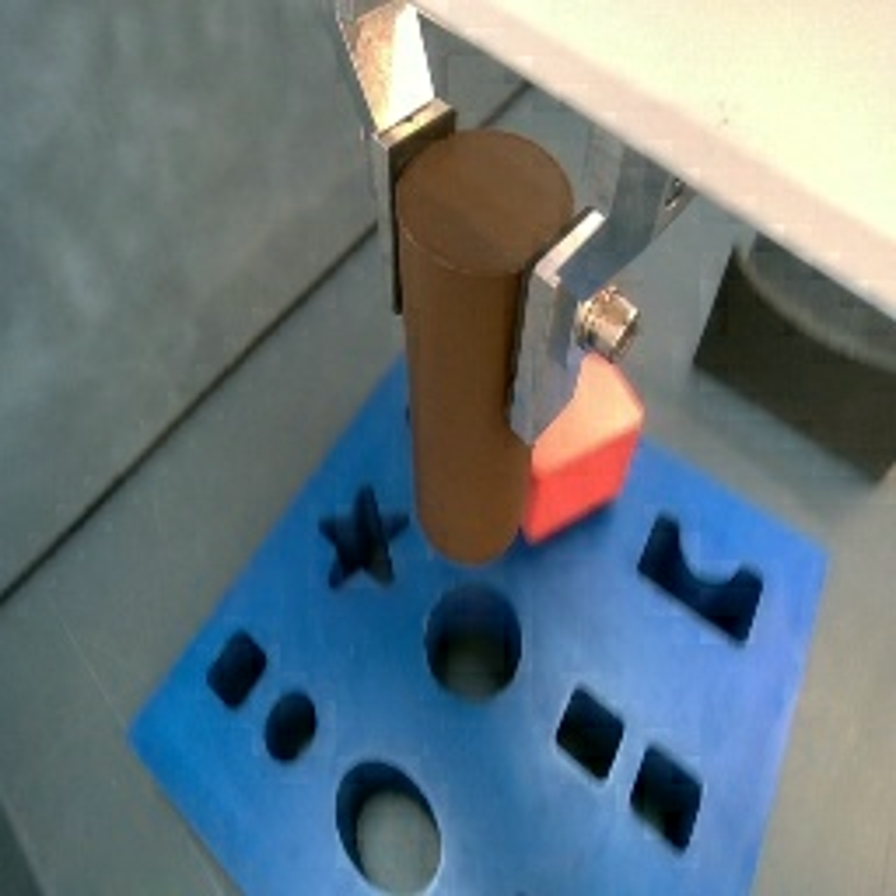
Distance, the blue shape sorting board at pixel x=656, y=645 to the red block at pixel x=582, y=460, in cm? I'd say 7.1 centimeters.
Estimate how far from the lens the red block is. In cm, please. Somewhere near 22.7 centimeters.
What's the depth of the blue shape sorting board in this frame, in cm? Approximately 23.8 centimeters.
